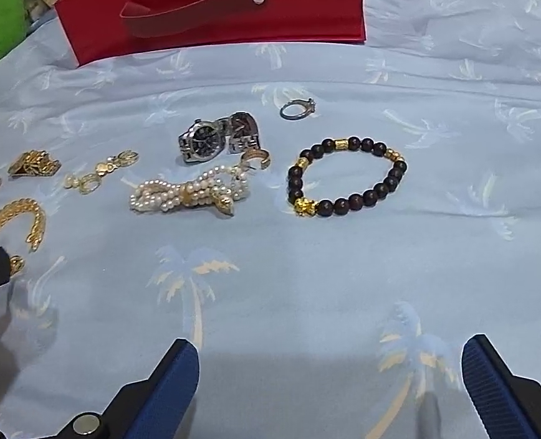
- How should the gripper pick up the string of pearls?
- Gently, without tugging the strands
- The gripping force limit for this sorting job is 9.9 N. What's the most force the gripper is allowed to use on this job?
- The gripping force is limited to 9.9 N.
- Depth reading at the pearls seen at (187, 195)?
- 0.199 meters, roughly.
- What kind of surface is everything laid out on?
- Everything is lying on a pale blue cloth printed with palm trees.
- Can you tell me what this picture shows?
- Several pieces of jewelry, including a beaded bracelet, pearls, a watch, rings and gold-colored chains, are spread out on a patterned cloth near a red object, with gripper tips at the edge.
